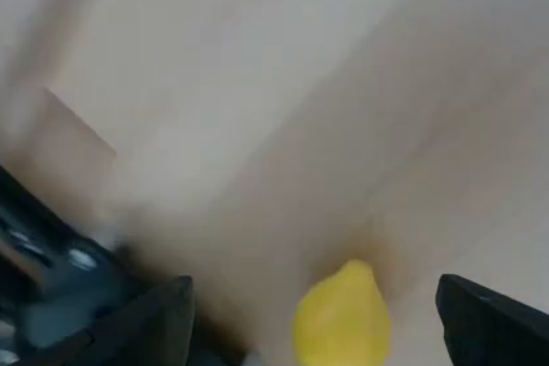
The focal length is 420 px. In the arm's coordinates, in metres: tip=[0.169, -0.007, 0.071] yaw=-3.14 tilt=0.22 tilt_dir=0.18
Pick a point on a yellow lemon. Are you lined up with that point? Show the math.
Yellow lemon: pixel (341, 318)
Spot straight below the gripper: (329, 199)
Error right in the image ≈ 0.009 m
Error up in the image ≈ -0.042 m
Image right, in the arm's axes = (cos(yaw), sin(yaw)) = (cos(-3.14), sin(-3.14)) = (-1.000, -0.002)
Image up, in the arm's axes = (-sin(yaw), cos(yaw)) = (0.002, -1.000)
Move = error right × image right + error up × image up = 0.009 × (-1.000, -0.002) + (-0.042) × (0.002, -1.000) = (-0.009, 0.042) m
New position = tip + move = (0.169, -0.007) + (-0.009, 0.042) = (0.160, 0.035) m
Length of the move = √((-0.009)² + 0.042²) = 0.043 m
Lined up (within 0.02 m)? 0.043 ≥ 0.02, so no
